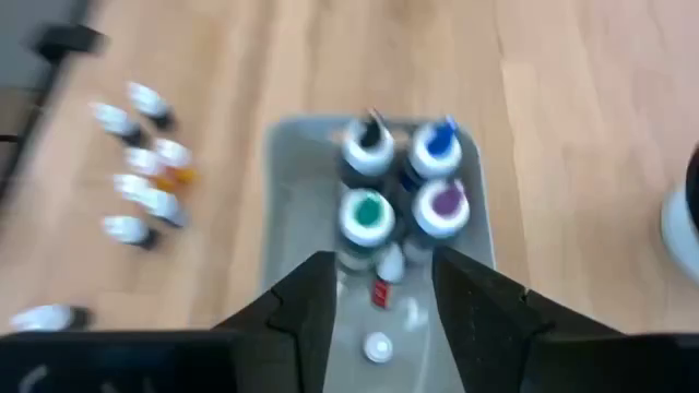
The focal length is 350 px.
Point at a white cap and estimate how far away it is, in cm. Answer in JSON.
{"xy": [377, 343], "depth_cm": 21.8}
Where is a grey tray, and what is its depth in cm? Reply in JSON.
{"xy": [304, 137], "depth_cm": 23.7}
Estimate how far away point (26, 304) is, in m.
0.254
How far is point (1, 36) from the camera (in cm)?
34.5
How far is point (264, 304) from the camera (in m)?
0.068
